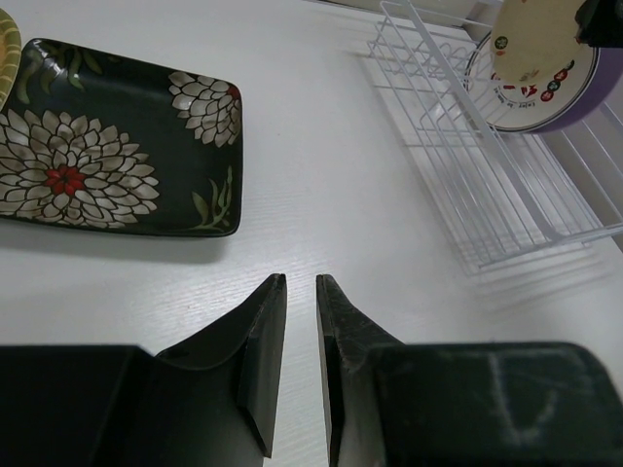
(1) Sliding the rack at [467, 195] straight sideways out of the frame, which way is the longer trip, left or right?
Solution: left
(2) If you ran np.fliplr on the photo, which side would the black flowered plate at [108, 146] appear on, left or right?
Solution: right
